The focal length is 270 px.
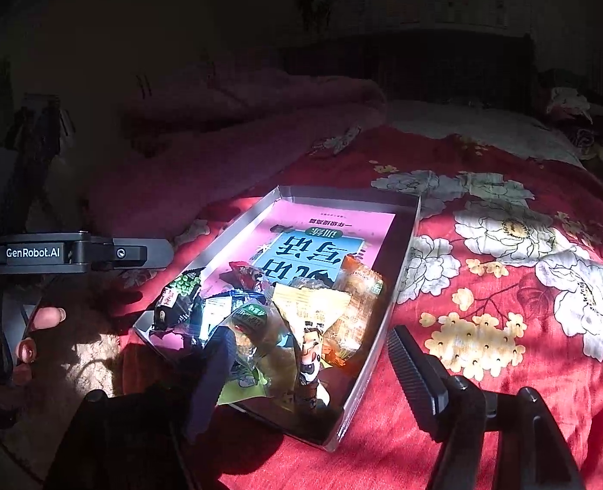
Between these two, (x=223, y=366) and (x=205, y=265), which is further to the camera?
(x=205, y=265)

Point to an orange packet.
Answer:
[355, 303]

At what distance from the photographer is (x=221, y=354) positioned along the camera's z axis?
9.5 cm

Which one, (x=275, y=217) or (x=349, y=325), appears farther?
(x=275, y=217)

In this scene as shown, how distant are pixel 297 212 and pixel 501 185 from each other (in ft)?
1.14

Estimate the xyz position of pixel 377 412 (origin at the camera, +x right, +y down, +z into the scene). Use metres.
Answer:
(0.052, 0.116, 0.151)

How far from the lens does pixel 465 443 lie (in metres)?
0.04

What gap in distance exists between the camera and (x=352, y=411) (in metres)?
0.15

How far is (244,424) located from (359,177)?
41.1cm

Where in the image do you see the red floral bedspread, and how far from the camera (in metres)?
[511, 303], 0.174 metres

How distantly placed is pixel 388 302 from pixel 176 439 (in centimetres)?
19.2

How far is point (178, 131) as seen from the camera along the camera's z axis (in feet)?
2.45

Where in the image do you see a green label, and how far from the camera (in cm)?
[252, 325], 17.2 cm

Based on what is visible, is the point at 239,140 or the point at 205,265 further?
the point at 239,140

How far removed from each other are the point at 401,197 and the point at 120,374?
1.351ft

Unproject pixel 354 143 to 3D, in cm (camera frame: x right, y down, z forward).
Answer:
(12.8, -25.1, 60.9)

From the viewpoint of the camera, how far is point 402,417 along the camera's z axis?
0.14m

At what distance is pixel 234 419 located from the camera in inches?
6.43

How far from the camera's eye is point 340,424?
13.4 cm

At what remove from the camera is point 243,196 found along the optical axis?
0.48 m

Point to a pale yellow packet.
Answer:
(312, 307)
